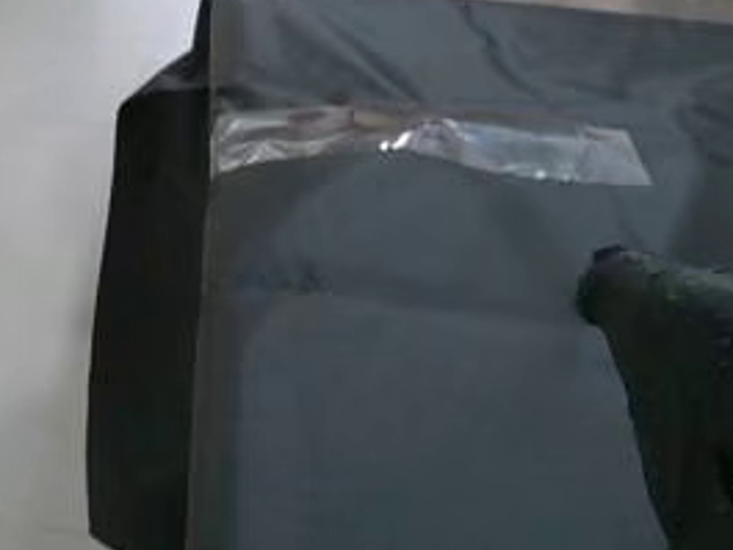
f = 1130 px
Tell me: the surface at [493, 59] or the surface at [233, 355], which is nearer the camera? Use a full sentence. The surface at [493, 59] and the surface at [233, 355] differ in depth, and the closer of them is the surface at [233, 355].
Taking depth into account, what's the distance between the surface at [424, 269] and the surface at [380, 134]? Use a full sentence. The distance of the surface at [424, 269] from the surface at [380, 134] is about 0.108 metres.
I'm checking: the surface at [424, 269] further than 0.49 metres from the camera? nope
